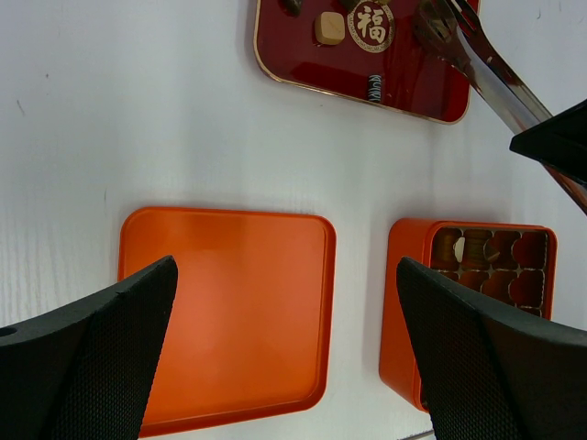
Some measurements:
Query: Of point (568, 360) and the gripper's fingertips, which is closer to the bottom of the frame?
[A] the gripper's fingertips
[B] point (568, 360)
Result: B
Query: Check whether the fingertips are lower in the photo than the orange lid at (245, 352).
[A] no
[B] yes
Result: A
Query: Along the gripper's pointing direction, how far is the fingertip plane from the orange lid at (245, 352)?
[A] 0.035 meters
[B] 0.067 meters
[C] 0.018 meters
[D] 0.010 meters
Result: A
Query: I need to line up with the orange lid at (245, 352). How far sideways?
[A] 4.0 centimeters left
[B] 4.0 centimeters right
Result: A
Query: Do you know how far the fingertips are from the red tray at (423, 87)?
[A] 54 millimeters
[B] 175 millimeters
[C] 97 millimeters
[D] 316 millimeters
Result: D
